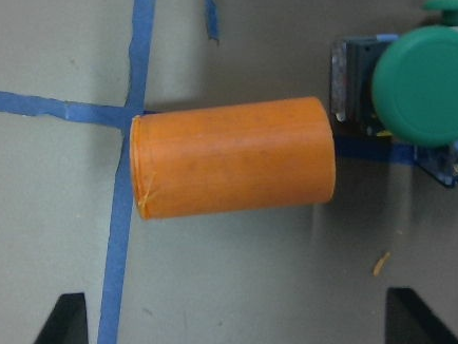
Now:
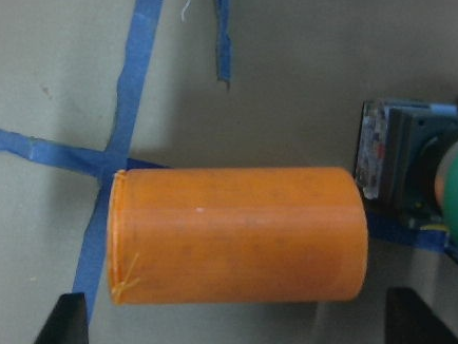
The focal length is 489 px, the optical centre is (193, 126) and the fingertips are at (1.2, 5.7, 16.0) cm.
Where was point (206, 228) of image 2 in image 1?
[205, 149]
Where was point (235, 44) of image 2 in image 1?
[219, 8]
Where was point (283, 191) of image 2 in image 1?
[264, 116]
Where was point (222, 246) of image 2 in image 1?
[218, 161]
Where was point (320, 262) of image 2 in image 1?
[298, 167]
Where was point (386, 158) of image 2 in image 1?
[347, 84]
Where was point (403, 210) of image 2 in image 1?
[361, 121]
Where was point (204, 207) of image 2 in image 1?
[202, 133]
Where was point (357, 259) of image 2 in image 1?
[327, 162]
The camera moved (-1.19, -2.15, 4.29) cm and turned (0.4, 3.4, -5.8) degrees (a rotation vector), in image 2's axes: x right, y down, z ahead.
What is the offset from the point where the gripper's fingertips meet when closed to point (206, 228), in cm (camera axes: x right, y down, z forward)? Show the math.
In image 1: (205, 149)
Lens distortion: small
Corrected for the turn = (205, 149) rotated by (-0.4, -3.4, 5.8) degrees = (173, 152)
Disparity in y = 152 − 228 = -76 px
Pixels from centre = 152 − 126 = 26 px
Depth = (focal length × move down − pixels from centre × move ahead) ÷ disparity = (489 × (-2.15) − 26 × 4.29) ÷ (-76) = (-1051.35 − 111.54) ÷ (-76) = -1162.89 ÷ (-76) = 15.3 cm
Right of the camera = (x − centre x) × depth ÷ focal length = (206 − 193) × 15.3 ÷ 489 = 0.4 cm
Down from the camera = (y − centre y) × depth ÷ focal length = (228 − 126) × 15.3 ÷ 489 = 3.2 cm
From the fingertips = (right, down, depth) − fingertips = (0.4, 3.2, 15.3) − (1.2, 5.7, 16.0) = (-0.8, -2.5, -0.7) cm
Would closing now pinch that exact spot? no
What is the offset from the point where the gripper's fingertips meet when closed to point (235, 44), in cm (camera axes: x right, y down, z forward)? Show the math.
In image 1: (219, 8)
Lens distortion: small
Corrected for the turn = (219, 8) rotated by (-0.4, -3.4, 5.8) degrees = (202, 14)
Disparity in x = 202 − 235 = -33 px
Pixels from centre = 202 − 193 = 9 px
Depth = (focal length × move right − pixels from centre × move ahead) ÷ disparity = (489 × (-1.19) − 9 × 4.29) ÷ (-33) = (-581.91 − 38.61) ÷ (-33) = -620.52 ÷ (-33) = 18.8 cm
Right of the camera = (x − centre x) × depth ÷ focal length = (235 − 193) × 18.8 ÷ 489 = 1.6 cm
Down from the camera = (y − centre y) × depth ÷ focal length = (44 − 126) × 18.8 ÷ 489 = -3.2 cm
From the fingertips = (right, down, depth) − fingertips = (1.6, -3.2, 18.8) − (1.2, 5.7, 16.0) = (0.4, -8.9, 2.8) cm
Would closing now pinch that exact spot? no
